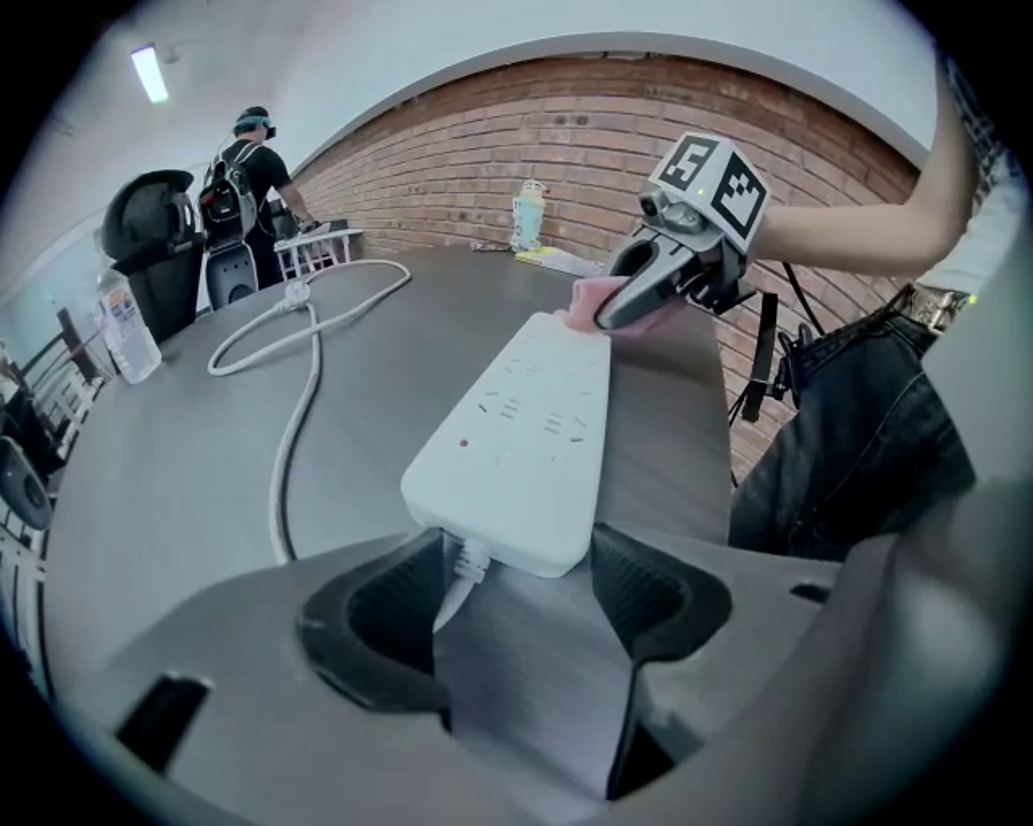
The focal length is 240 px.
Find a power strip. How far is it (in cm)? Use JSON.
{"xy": [525, 410], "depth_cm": 13.9}
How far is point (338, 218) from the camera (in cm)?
139.3
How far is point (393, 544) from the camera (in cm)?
6.7
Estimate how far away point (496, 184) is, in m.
0.699
